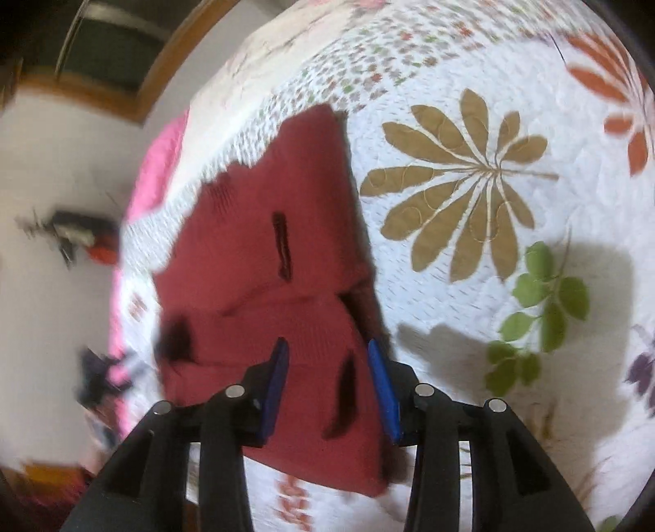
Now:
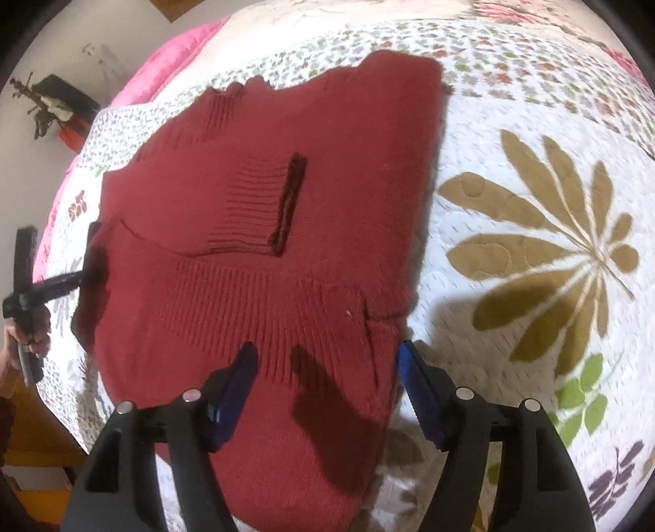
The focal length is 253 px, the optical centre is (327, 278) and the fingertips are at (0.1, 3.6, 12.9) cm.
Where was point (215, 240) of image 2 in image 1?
[248, 291]
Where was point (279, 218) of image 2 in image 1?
[281, 258]
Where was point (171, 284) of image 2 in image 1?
[231, 330]
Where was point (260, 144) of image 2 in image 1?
[253, 214]
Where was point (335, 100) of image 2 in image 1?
[282, 164]
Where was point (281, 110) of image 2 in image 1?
[257, 183]
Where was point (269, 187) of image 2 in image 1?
[267, 241]
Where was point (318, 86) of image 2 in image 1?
[270, 156]
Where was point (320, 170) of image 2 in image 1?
[292, 216]
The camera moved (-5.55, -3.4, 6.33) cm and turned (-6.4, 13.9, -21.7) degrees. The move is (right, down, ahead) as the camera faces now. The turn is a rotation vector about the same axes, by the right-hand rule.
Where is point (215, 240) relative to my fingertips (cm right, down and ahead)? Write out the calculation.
Match in image 1: (248, 291)
Lens distortion: too large to triangulate
Estimated depth ≈ 18.5 cm
Right of the camera ≈ -8.9 cm
Down from the camera ≈ -3.0 cm
From the fingertips = (right, down, depth) − fingertips = (-8.9, -3.0, 18.5) − (0.1, 3.6, 12.9) = (-9.0, -6.6, 5.6) cm
Would closing now pinch that exact spot? no
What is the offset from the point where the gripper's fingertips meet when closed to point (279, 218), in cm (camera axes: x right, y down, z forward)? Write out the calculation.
Match in image 1: (281, 258)
Lens distortion: small
With the camera's turn undone = (281, 258) rotated by (6.4, -13.9, 21.7) degrees = (231, 198)
Shift in x = 231 − 279 = -48 px
Pixels from centre = 231 − 327 = -96 px
Depth = (focal length × move right − pixels from centre × move ahead) ÷ shift = (253 × (-5.55) − (-96) × 6.33) ÷ (-48) = (-1404.15 − (-607.68)) ÷ (-48) = -796.47 ÷ (-48) = 16.6 cm
Right of the camera ≈ -3.3 cm
Down from the camera ≈ -4.1 cm
From the fingertips = (right, down, depth) − fingertips = (-3.3, -4.1, 16.6) − (0.1, 3.6, 12.9) = (-3.4, -7.7, 3.7) cm
Would closing now pinch that exact spot? no
